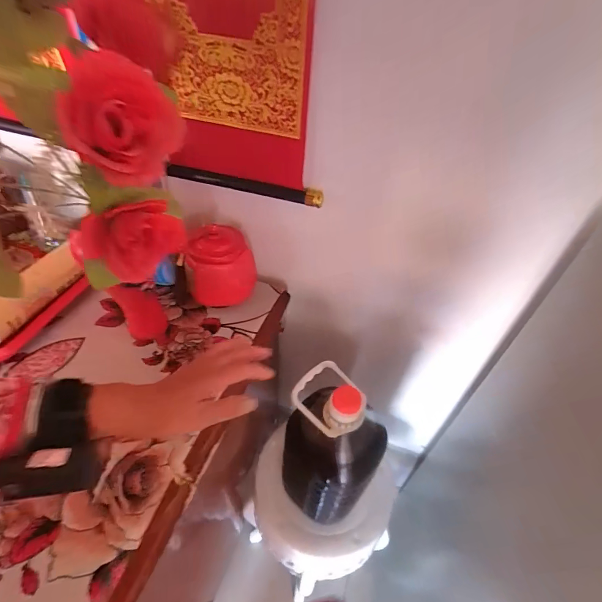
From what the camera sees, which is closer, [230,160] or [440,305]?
[230,160]

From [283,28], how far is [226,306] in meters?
0.384

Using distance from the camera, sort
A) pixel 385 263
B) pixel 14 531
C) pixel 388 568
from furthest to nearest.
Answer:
1. pixel 388 568
2. pixel 385 263
3. pixel 14 531

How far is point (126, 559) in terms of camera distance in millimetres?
351

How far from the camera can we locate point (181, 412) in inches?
12.88

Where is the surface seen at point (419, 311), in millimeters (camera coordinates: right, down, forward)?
(205, 17, 608)

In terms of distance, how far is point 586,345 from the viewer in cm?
45.8

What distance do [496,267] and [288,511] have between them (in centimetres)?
56.9

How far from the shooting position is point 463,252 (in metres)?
0.532

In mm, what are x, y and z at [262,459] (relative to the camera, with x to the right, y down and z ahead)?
(-82, 335, 747)

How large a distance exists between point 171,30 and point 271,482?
0.754 meters

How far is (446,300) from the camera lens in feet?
1.907

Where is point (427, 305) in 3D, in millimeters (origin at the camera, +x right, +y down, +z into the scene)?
(214, 8, 598)

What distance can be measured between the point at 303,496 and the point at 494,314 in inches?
18.58

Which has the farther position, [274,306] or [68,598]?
[274,306]

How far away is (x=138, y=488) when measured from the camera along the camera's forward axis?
15.66 inches

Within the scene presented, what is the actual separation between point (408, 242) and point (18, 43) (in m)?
0.478

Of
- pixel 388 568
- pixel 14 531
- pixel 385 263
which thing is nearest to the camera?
pixel 14 531

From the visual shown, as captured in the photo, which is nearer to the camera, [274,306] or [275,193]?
[275,193]

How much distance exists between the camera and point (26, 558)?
34.8 centimetres

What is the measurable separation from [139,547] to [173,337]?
273 mm

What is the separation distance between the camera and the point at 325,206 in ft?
1.708

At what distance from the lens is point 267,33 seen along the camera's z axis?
0.372 meters
